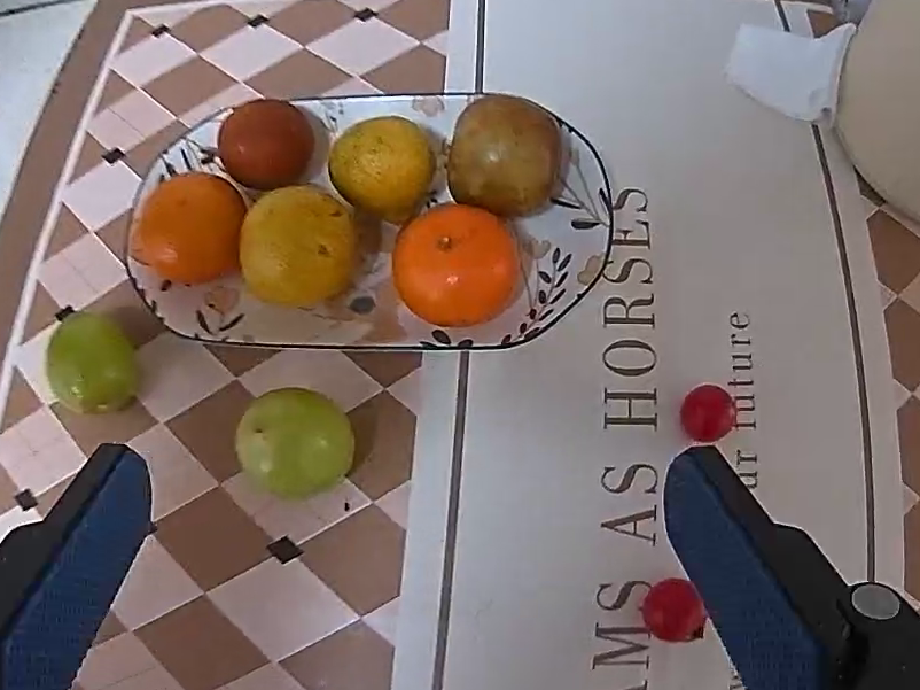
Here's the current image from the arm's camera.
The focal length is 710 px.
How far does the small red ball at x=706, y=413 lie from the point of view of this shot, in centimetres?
I'd say 32.1 centimetres.

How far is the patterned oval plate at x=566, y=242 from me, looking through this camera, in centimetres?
Close to 38.1 centimetres.

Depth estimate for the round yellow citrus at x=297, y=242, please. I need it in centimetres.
Estimated at 34.5 centimetres.

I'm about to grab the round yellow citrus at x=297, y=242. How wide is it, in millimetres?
59 millimetres, roughly.

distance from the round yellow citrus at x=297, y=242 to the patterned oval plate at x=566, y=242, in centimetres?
Looks like 14.5 centimetres.

